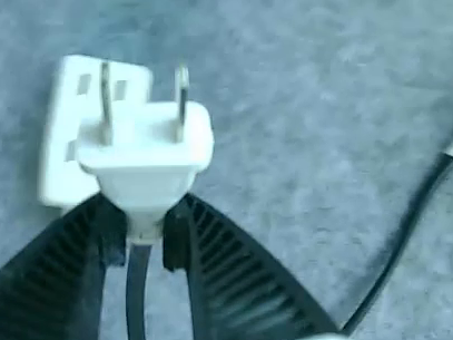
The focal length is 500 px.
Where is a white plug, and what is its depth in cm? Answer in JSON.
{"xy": [146, 151], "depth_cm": 9.9}
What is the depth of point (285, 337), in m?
0.081
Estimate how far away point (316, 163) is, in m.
0.187
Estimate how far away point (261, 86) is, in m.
0.188
